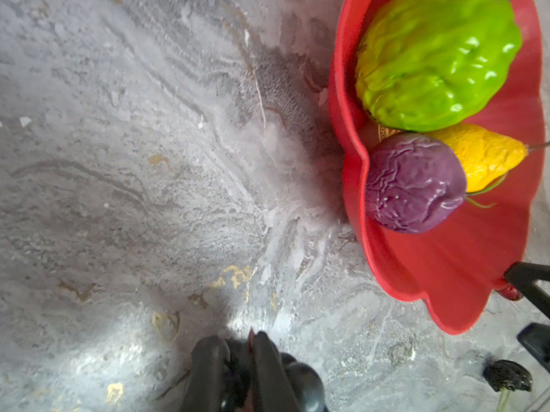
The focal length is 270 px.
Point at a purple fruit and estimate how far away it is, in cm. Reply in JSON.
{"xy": [417, 182], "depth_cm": 15.3}
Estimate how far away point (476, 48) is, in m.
0.128
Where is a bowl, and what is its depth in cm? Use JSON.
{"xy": [444, 267], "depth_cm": 20.4}
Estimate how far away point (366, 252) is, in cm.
12.5
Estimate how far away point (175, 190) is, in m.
0.133
